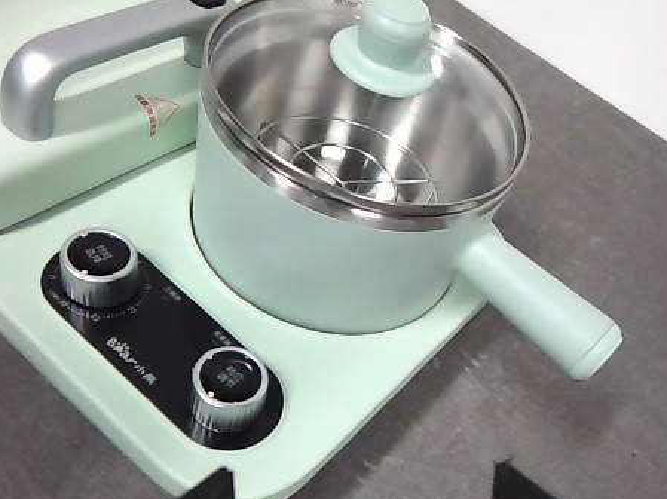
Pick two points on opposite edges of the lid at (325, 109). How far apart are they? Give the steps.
Actual span ≈ 15.4 cm
Opposite edges: (205, 109), (522, 109)
Span in pixels = 522 - 205 = 317 px
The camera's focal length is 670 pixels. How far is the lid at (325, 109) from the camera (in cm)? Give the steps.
Depth = focal length · actual span / span in pixels = 670 · 15.4 / 317 = 32.5 cm
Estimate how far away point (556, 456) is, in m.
0.40
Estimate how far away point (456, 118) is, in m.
0.36
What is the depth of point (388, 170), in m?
0.37
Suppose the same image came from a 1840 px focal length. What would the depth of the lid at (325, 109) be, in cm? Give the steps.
Depth = focal length · actual span / span in pixels = 1840 · 15.4 / 317 = 89.4 cm
